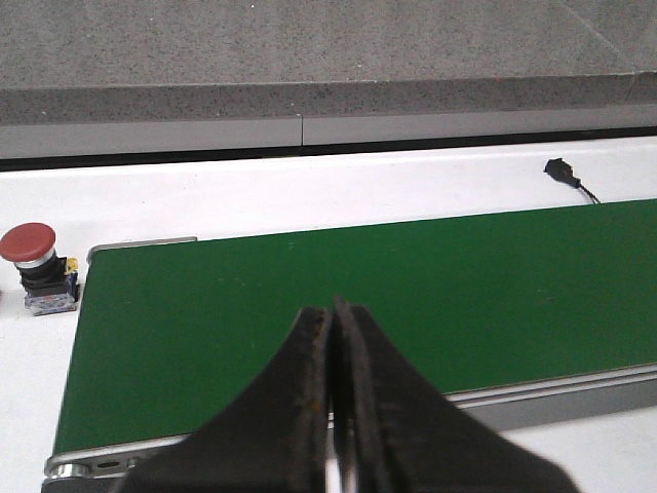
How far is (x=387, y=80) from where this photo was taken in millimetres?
525

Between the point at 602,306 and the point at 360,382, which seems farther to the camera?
the point at 602,306

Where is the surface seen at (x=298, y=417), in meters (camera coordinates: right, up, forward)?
(-0.004, -0.026, 0.067)

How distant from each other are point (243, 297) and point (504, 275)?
19.4 cm

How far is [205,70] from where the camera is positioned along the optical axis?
519 mm

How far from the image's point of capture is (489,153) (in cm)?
60.5

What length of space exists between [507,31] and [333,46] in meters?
0.224

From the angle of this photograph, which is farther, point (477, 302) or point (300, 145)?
point (300, 145)

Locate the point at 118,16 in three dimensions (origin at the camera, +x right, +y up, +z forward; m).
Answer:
(-0.246, 0.241, 0.592)

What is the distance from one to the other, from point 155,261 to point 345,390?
0.997ft

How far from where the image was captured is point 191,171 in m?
0.554

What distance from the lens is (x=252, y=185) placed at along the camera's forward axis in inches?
21.33

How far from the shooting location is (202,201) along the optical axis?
0.519 metres

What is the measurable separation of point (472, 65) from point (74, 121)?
0.423 metres

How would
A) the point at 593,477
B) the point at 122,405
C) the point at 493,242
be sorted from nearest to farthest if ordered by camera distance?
1. the point at 122,405
2. the point at 593,477
3. the point at 493,242

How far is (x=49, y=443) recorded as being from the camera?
345mm

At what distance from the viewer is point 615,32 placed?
2.093 feet

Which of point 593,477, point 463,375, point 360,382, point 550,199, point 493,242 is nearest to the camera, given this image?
point 360,382

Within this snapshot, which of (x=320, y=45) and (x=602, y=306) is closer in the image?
(x=602, y=306)

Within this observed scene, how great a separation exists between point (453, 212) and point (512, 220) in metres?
0.107

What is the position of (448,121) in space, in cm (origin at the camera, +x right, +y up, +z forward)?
(13.9, 11.9, 59.0)

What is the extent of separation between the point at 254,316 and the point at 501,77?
379 millimetres

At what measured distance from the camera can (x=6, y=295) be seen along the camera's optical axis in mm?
430
